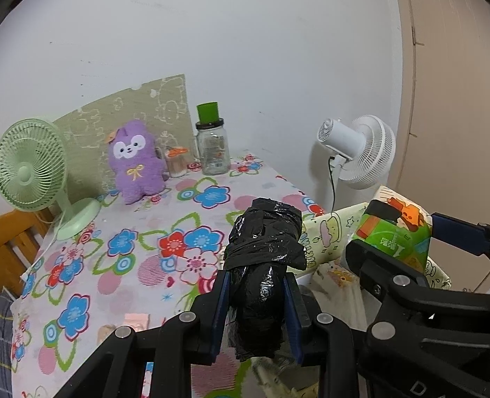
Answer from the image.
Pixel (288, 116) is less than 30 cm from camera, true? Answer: Nope
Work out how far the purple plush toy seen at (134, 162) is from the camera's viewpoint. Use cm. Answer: Roughly 48.1 cm from the viewpoint.
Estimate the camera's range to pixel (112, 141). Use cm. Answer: 48.5 cm from the camera.
